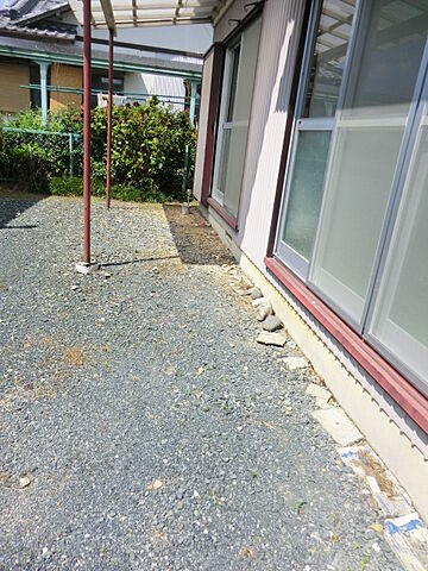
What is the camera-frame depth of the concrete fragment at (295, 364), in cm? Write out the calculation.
Edge pixels: (284, 363), (307, 363)
Physical size across the line of sight ≈ 14.5 cm
Apparent size = 307 - 284 = 23 px
Focal length ≈ 400 px
Distance = focal length * physical size / apparent size = 400 * 14.5 / 23 = 252.2 cm
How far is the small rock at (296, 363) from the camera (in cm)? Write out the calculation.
Edge pixels: (283, 363), (307, 363)
Physical size across the line of sight ≈ 14.4 cm
Apparent size = 307 - 283 = 24 px
Distance = focal length * physical size / apparent size = 400 * 14.4 / 24 = 240.0 cm
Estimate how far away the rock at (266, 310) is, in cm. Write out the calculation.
Edge pixels: (256, 317), (271, 305)
Physical size across the line of sight ≈ 14.6 cm
Apparent size = sqrt((271 - 256)^2 + (317 - 305)^2) = 19 px
Distance = focal length * physical size / apparent size = 400 * 14.6 / 19 = 307.4 cm
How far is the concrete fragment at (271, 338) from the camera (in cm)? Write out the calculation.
Edge pixels: (256, 337), (286, 341)
Physical size across the line of sight ≈ 20.0 cm
Apparent size = sqrt((286 - 256)^2 + (341 - 337)^2) = 30 px
Distance = focal length * physical size / apparent size = 400 * 20.0 / 30 = 266.7 cm
